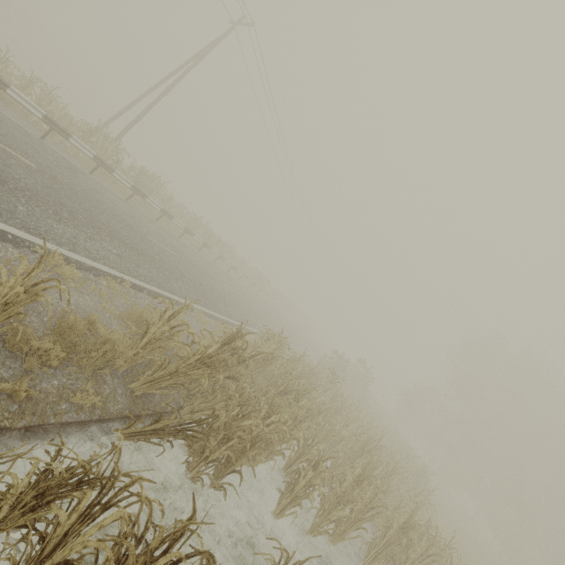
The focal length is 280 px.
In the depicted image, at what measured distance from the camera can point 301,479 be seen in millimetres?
5754

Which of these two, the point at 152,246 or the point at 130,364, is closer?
the point at 130,364

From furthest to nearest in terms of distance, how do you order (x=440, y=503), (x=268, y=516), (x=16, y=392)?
(x=440, y=503), (x=268, y=516), (x=16, y=392)

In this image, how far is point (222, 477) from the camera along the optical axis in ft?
15.9

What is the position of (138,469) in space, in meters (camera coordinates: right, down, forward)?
(-2.24, 2.89, 4.38)

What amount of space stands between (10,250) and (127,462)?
4.03 m

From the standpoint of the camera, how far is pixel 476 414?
3055 centimetres

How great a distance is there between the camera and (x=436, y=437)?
1159 inches

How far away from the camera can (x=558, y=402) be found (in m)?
28.5

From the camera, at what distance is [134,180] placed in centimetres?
1512

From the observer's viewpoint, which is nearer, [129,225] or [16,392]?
[16,392]

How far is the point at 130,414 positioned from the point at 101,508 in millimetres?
1828

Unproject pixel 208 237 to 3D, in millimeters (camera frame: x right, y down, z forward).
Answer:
(-5480, -3314, 21000)

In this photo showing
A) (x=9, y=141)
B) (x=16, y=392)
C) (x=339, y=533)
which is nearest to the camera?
(x=16, y=392)

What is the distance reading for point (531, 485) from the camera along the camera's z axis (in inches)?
972

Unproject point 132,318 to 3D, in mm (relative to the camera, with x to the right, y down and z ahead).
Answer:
(-3151, 753, 5949)

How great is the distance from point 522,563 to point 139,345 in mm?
32435

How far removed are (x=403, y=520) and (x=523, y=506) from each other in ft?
74.9

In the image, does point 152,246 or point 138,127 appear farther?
point 138,127

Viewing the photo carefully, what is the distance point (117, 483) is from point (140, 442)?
0.66m
